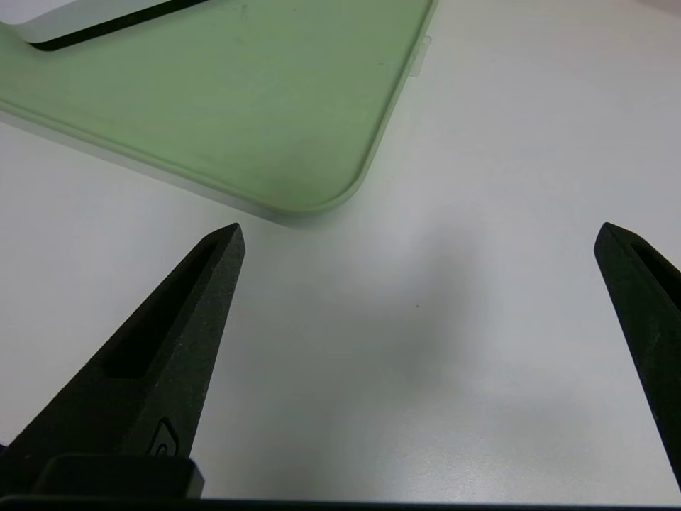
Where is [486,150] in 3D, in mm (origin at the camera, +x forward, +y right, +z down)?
(251, 82, -59)

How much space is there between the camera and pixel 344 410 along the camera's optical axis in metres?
0.213

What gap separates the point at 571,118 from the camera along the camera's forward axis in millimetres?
256

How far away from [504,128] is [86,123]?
9.01 inches

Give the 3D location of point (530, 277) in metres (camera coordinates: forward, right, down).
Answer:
(0.229, 0.098, 0.011)

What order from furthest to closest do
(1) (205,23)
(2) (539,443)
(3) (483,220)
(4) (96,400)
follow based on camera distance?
(1) (205,23), (3) (483,220), (2) (539,443), (4) (96,400)

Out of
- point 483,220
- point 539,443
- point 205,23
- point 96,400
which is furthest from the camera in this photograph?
point 205,23

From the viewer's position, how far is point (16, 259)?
0.784 feet

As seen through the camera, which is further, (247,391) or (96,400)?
(247,391)

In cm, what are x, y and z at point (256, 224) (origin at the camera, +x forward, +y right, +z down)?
(24.1, -4.3, -1.6)

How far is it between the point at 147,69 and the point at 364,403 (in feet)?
0.714

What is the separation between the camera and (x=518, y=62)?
26.8cm

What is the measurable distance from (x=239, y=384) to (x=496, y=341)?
4.91 inches

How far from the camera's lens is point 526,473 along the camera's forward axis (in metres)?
0.202

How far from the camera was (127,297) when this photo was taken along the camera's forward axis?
0.232 m

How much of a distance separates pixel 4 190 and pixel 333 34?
0.641ft

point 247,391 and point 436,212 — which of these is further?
point 436,212

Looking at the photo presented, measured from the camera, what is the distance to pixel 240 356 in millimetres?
222

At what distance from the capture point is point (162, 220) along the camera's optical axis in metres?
0.243

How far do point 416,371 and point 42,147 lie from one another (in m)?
0.228

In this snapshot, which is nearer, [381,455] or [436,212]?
[381,455]

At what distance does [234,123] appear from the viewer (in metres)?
0.257

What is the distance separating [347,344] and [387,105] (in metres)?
0.135
